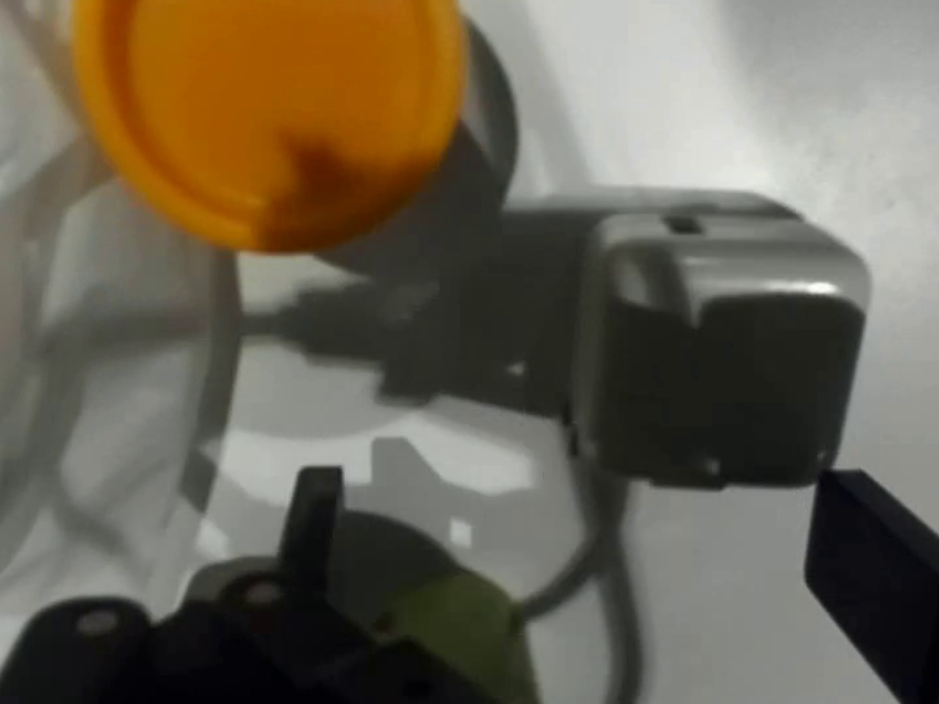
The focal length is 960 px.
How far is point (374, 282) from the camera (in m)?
0.196
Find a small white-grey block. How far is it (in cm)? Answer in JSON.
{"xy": [719, 346], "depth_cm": 14.5}
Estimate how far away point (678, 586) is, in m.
0.219
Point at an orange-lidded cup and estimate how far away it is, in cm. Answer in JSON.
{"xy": [273, 71], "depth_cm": 12.4}
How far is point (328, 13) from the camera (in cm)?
12.1
